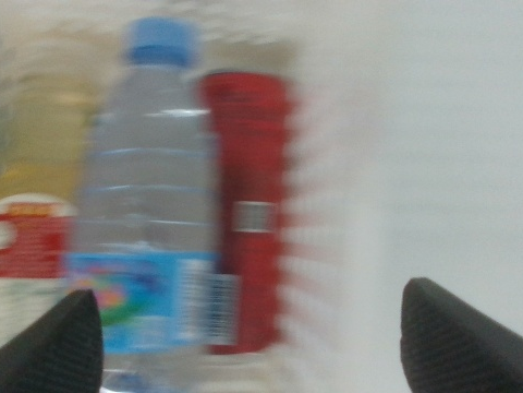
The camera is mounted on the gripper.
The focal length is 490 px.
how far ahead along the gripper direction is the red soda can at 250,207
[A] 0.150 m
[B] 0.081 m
[A]

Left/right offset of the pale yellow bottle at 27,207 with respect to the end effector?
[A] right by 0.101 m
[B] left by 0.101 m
[B]

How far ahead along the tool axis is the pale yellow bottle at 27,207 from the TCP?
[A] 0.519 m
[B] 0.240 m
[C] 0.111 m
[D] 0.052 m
[C]

